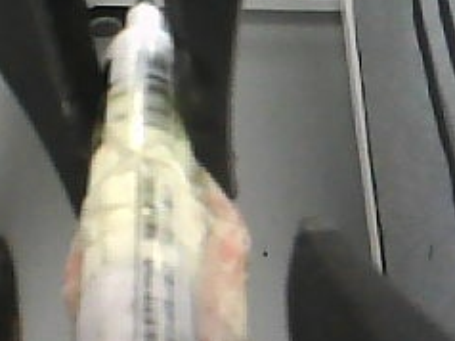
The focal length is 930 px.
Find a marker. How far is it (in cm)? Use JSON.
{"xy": [150, 255], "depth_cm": 10.7}
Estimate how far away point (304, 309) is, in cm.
10.5
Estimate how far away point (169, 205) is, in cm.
11.6
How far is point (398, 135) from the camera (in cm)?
61.8
